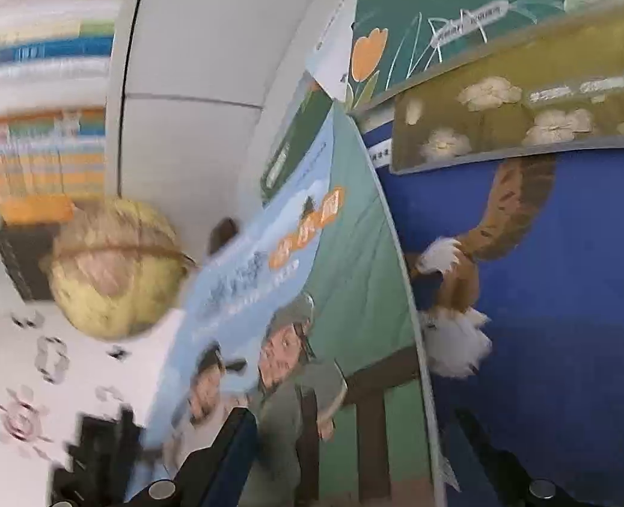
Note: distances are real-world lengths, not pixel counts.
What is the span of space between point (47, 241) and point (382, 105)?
23.86 inches

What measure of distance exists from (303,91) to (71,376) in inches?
72.50

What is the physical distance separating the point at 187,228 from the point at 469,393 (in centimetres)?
53.6

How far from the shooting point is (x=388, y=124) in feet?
0.517

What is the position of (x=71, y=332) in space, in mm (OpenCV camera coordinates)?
(-1278, 346, 1621)

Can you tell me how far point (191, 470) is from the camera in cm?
7.9

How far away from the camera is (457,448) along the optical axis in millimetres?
93

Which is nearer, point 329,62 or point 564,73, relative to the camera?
point 564,73

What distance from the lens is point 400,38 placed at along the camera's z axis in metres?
0.143

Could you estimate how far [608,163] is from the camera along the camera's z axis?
0.072m

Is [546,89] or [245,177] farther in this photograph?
[245,177]

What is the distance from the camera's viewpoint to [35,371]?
1.424 meters

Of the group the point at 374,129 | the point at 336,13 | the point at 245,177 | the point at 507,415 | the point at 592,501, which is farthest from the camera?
the point at 245,177

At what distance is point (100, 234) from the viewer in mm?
372

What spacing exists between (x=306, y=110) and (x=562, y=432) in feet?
0.877

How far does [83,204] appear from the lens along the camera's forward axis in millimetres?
522

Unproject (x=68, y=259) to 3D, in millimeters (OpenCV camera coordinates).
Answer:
(-280, -6, 360)

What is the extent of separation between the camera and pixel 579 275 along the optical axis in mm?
80

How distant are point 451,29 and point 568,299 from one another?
10.4 cm

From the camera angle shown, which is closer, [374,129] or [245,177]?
[374,129]

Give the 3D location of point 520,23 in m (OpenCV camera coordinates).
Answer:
(0.061, -0.076, 0.086)

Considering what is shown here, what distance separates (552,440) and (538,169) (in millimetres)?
81

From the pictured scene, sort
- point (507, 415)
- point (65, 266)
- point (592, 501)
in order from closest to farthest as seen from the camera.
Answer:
point (592, 501), point (507, 415), point (65, 266)
